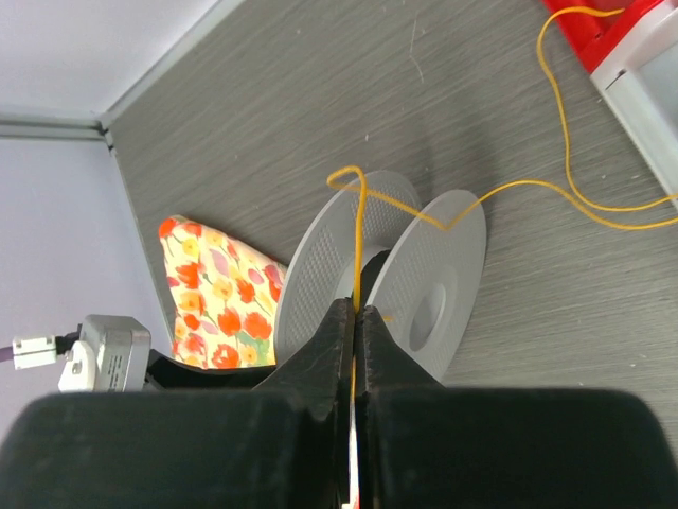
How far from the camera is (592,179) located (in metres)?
0.350

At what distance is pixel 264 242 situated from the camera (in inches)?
23.24

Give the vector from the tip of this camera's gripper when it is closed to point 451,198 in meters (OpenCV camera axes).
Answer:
(0.073, -0.059, 0.166)

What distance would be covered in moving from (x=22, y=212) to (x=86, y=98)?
7.96 inches

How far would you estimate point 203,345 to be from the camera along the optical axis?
639 millimetres

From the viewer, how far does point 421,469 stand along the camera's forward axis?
0.102 ft

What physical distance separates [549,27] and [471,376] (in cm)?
31.6

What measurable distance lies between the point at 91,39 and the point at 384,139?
414 millimetres

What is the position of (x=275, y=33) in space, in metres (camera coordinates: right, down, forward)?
(-0.070, -0.249, 0.522)

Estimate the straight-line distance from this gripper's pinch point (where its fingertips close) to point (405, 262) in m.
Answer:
0.145

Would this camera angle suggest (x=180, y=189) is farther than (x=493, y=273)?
Yes

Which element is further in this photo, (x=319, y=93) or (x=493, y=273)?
(x=319, y=93)

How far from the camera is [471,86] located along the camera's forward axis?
0.397 m

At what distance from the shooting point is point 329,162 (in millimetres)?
506

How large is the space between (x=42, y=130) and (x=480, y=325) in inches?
29.28

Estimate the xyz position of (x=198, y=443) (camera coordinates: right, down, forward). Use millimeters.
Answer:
(-10, 13, 33)

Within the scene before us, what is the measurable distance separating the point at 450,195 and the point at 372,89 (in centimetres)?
19.5

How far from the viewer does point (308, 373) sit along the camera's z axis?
8.9 centimetres

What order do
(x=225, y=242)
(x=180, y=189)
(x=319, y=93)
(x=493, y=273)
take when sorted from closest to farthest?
1. (x=493, y=273)
2. (x=319, y=93)
3. (x=225, y=242)
4. (x=180, y=189)

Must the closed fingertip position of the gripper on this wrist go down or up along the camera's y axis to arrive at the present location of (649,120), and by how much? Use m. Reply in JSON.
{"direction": "up", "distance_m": 0.108}

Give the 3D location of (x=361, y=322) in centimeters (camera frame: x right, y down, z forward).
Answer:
(0.6, 1.8, 12.3)

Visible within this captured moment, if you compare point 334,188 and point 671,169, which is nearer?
point 671,169

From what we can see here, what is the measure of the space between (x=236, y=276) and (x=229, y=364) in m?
0.121

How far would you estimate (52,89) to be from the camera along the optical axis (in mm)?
685

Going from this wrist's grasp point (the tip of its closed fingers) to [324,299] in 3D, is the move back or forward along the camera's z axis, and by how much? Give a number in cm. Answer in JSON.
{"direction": "forward", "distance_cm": 18.6}

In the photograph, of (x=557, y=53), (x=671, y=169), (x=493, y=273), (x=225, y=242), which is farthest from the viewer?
(x=225, y=242)

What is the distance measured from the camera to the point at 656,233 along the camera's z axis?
0.329 metres
